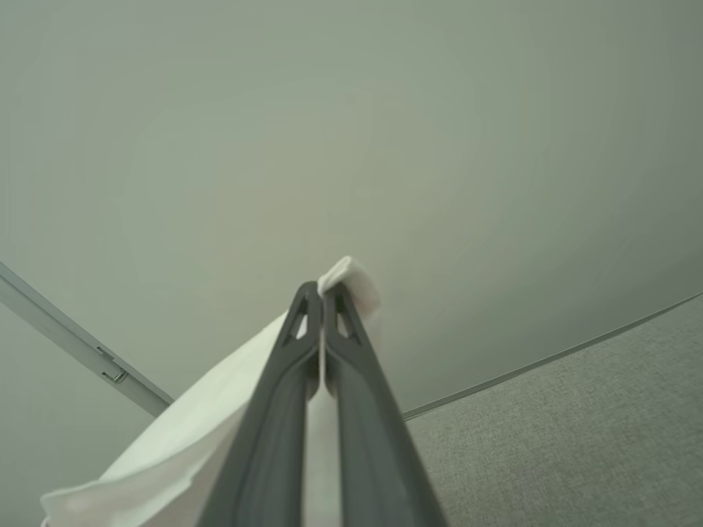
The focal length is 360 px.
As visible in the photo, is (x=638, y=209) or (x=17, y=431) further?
(x=17, y=431)

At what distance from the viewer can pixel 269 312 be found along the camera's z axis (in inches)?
18.61

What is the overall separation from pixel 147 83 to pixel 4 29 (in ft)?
0.503

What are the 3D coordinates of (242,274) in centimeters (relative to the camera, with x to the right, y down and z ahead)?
(-13.9, 1.4, 44.4)

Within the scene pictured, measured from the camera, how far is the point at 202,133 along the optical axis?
0.360 metres

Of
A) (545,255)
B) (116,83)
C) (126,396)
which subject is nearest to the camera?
(116,83)

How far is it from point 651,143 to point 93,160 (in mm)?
583

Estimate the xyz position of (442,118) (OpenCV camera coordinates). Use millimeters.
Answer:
(87, -139, 357)

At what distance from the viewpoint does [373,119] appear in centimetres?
35.6

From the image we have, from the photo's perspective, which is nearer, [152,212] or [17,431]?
[152,212]

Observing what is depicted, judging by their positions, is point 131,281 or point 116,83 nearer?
point 116,83

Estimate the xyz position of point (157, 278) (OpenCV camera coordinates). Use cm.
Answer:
(-25.5, 2.0, 44.8)

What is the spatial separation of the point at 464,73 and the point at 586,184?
174 mm

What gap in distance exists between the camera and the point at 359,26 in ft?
1.041

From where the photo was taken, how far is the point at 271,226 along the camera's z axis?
41.2 cm

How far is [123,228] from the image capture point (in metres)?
0.412

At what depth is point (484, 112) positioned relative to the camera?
0.355 m

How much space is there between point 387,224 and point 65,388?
1.932 feet

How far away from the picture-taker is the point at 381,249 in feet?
1.397

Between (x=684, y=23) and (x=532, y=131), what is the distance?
0.473ft

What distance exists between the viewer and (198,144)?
1.199ft

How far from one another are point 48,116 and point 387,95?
0.360 meters

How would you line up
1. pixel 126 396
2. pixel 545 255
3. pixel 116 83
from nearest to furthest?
pixel 116 83, pixel 545 255, pixel 126 396
